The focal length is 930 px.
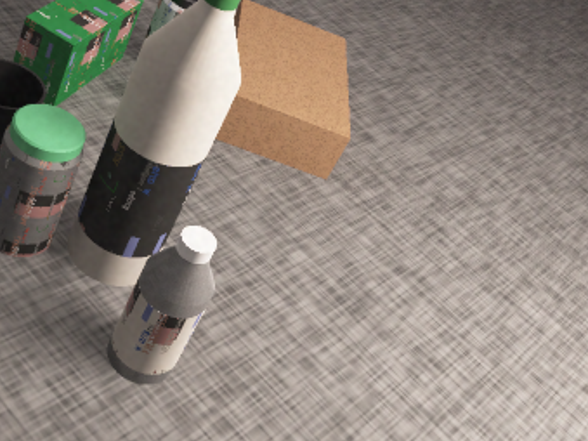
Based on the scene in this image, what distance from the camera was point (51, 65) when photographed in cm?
99.3

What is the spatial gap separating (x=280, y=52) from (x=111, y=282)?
0.448 metres

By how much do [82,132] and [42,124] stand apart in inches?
1.38

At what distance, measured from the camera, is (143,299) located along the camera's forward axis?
75.2 cm

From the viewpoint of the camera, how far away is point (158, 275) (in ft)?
2.429

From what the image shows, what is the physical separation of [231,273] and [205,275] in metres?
0.206

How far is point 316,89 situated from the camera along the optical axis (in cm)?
115.7

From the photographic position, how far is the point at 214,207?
1.018m

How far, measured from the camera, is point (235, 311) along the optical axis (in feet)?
3.004

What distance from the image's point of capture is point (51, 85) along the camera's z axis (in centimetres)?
100.7

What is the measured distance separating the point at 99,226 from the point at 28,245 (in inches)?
2.66

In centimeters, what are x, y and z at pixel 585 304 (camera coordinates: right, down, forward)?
(36.5, 10.5, 118.9)

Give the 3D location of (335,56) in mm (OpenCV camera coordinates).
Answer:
(56, -221, 1244)

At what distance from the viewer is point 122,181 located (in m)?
0.796
